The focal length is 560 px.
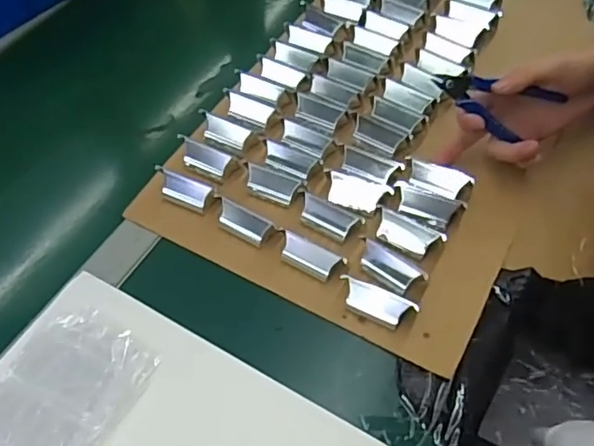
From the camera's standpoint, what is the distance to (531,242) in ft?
1.73

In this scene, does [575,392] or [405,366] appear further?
[575,392]

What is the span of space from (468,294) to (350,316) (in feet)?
0.33

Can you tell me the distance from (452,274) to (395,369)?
102mm

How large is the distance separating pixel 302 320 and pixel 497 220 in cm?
21.0

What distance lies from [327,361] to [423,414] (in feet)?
0.27

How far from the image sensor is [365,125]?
1.970 feet

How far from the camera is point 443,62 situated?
666 mm

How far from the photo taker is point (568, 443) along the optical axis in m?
0.45

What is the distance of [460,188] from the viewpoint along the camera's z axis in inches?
21.02

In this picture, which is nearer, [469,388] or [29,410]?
[29,410]

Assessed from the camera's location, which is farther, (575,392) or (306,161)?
(575,392)

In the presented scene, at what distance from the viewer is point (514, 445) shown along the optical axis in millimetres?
566

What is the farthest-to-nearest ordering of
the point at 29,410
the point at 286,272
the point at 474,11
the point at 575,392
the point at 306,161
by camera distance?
the point at 474,11, the point at 575,392, the point at 306,161, the point at 286,272, the point at 29,410

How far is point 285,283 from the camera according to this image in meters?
0.48

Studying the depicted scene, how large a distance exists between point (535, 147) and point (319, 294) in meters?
0.24

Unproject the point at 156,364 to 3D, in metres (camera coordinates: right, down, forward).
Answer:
(-0.111, 0.113, 0.430)

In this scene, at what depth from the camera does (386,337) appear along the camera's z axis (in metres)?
0.46

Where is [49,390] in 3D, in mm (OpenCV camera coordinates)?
(-186, 126, 397)

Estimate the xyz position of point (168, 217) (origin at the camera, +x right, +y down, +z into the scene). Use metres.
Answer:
(-0.122, -0.005, 0.523)

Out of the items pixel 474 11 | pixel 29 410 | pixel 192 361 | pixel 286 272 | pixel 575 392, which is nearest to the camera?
pixel 29 410

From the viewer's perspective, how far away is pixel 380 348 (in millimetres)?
455
